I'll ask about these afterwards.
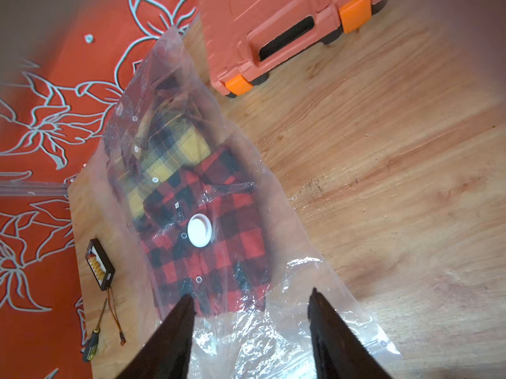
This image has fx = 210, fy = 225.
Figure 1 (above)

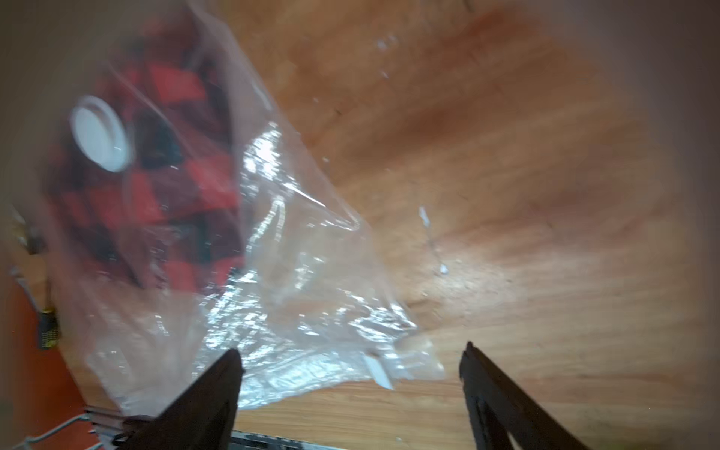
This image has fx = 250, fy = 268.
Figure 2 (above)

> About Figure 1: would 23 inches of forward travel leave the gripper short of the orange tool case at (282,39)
No.
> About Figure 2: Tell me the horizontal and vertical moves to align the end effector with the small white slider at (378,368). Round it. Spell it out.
Right one inch / down four inches.
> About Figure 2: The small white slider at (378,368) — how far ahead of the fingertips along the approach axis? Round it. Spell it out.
Three inches.
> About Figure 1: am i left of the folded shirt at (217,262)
No.
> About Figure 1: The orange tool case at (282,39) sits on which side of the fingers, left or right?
Right.
